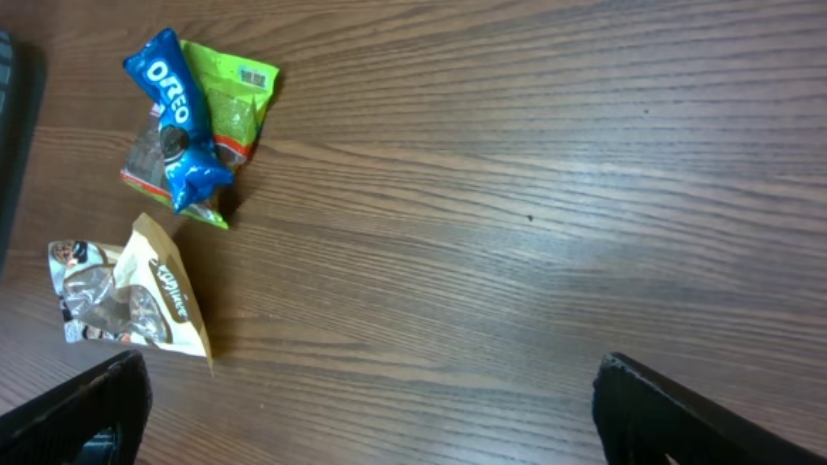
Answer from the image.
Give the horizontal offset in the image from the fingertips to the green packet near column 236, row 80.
13.1 centimeters left to line up with the green packet near column 236, row 80.
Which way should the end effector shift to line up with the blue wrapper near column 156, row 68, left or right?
I'd say left.
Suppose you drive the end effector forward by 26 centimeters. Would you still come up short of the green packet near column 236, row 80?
yes
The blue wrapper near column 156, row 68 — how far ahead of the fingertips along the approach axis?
Still 35.1 centimeters.
